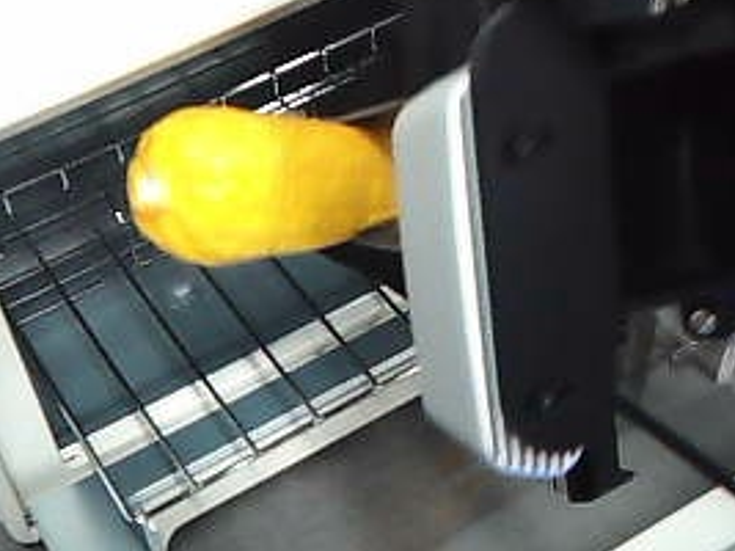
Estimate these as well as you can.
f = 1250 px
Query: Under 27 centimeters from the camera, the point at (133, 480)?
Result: No.
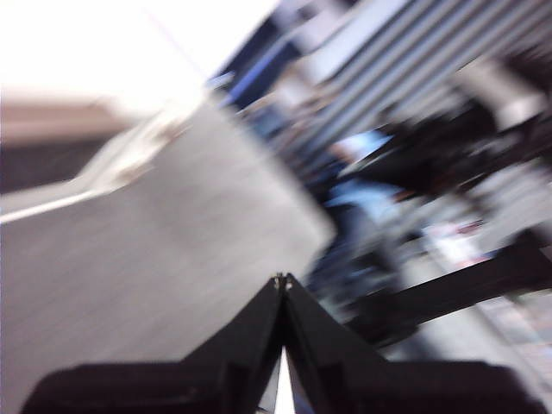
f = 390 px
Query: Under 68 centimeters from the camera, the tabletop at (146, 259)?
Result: Yes.
